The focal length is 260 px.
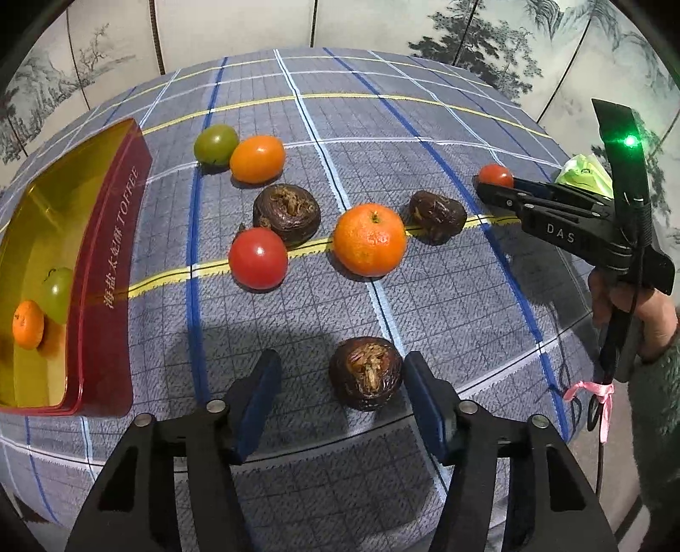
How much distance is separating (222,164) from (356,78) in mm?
273

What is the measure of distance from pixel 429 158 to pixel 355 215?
0.445ft

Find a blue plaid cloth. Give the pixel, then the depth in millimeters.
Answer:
(382, 119), 235 millimeters

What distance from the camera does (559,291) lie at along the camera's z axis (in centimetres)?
16.4

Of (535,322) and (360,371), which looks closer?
(360,371)

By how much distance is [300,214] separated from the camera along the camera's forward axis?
0.138 meters

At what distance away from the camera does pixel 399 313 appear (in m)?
0.142

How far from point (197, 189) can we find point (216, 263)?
7.3 centimetres

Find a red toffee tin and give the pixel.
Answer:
[114,264]

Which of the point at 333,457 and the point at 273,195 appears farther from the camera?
the point at 273,195

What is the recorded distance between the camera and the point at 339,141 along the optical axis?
20.5 cm

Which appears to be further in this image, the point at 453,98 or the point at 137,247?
the point at 453,98

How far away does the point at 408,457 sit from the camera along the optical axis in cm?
10.8

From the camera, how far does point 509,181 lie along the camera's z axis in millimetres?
179

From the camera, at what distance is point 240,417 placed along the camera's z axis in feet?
0.231

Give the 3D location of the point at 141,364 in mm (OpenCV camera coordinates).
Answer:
(-111, 43, 109)

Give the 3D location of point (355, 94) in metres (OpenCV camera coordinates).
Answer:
(0.019, -0.242, 0.261)

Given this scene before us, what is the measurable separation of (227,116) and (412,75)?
342mm

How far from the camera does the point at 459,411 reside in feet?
0.235
